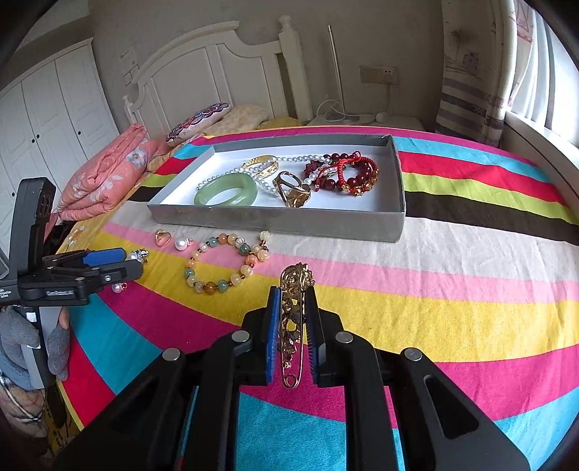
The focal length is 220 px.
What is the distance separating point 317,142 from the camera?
0.294 meters

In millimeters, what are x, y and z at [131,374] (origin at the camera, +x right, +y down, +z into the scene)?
(-129, 109, 121)

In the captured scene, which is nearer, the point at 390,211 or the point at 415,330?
the point at 415,330

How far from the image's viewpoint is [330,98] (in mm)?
909

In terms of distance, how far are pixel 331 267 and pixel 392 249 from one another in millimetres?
51

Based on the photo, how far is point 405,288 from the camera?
139 mm

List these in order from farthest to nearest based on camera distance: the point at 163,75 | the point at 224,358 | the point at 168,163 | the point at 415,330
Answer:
the point at 163,75 → the point at 168,163 → the point at 415,330 → the point at 224,358

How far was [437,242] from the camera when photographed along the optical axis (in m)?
0.158

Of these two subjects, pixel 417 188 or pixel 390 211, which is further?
pixel 417 188

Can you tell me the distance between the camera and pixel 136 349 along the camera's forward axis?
13.7cm

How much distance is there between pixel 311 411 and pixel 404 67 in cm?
113.0

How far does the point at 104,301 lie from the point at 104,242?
145mm

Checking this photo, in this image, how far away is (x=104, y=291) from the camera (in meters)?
0.192

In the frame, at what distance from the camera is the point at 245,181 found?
0.824ft

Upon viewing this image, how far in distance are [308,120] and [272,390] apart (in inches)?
43.93

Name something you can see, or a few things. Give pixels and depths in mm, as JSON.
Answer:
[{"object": "striped cloth", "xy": [470, 290], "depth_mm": 122}, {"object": "folded pink quilt", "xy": [105, 177], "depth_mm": 752}, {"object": "gold safety-pin brooch", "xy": [295, 311], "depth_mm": 107}]

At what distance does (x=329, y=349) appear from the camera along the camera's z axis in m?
0.070

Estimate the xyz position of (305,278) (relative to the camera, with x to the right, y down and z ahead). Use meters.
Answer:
(0.008, 0.022, 0.125)
